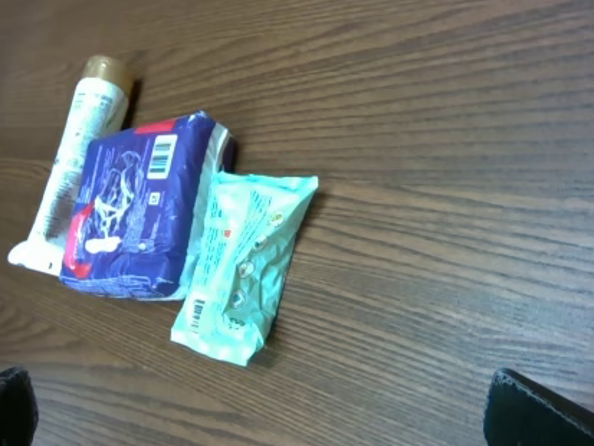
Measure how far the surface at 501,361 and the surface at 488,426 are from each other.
15.8 centimeters
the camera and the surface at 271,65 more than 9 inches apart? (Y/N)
Y
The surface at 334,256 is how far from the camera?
29.9 centimeters
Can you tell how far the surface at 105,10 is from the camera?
51.8 centimeters
